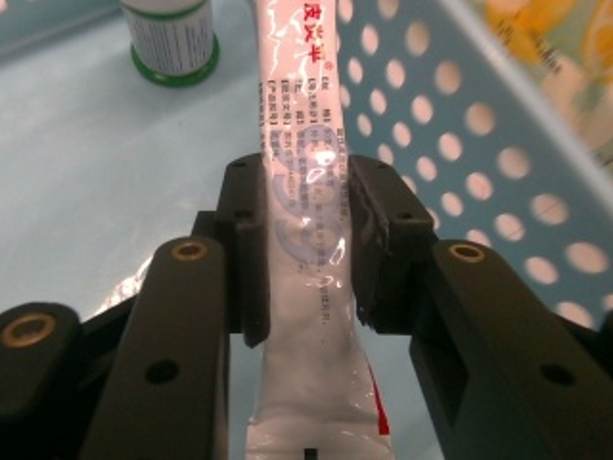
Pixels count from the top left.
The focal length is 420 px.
| depth reading for the white tube @ [307, 221] (inches) | 3 |
| depth reading for point [499, 202] (inches) | 5 |
| depth reading for point [598, 144] (inches) | 7 |
| depth reading for the green-ringed bottle @ [171, 37] (inches) | 6 |
| depth reading for point [249, 209] (inches) | 3 |
